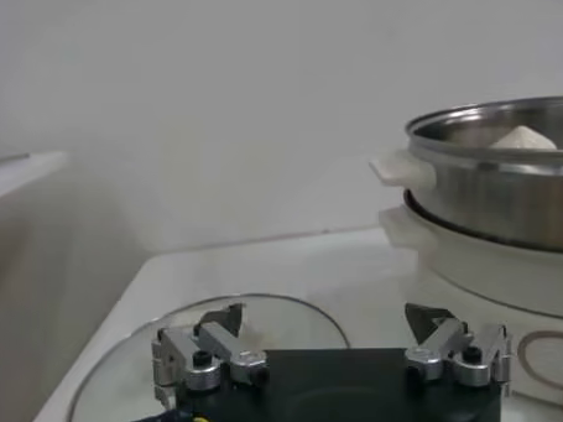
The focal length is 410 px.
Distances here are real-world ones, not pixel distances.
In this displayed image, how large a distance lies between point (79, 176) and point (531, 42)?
2.555 ft

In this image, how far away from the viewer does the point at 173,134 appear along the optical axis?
0.681 meters

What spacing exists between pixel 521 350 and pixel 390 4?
1.725 ft

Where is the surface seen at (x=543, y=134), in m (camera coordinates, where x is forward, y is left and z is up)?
(0.472, -0.317, 0.093)

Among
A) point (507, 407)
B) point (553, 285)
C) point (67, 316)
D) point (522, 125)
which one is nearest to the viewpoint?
point (553, 285)

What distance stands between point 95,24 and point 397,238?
1.806 ft

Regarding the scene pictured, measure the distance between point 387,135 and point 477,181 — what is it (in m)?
0.404

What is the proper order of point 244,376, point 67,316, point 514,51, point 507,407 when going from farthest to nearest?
1. point 67,316
2. point 514,51
3. point 507,407
4. point 244,376

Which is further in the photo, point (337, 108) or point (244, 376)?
point (337, 108)

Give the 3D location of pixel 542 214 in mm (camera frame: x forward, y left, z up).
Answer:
(268, -179, -3)

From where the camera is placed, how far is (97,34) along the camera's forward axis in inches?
24.69

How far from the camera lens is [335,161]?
0.698m

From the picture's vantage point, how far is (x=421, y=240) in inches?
14.20

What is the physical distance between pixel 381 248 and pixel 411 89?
26.4 centimetres

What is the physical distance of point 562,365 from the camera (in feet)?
0.968

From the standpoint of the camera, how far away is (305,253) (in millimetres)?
677

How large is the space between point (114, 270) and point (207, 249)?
0.180 m

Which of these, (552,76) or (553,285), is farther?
(552,76)

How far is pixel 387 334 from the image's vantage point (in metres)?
0.448

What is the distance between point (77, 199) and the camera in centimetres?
71.8

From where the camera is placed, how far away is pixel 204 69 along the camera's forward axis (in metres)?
0.646

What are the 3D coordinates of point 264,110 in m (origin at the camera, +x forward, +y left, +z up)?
(0.669, 0.027, 0.163)
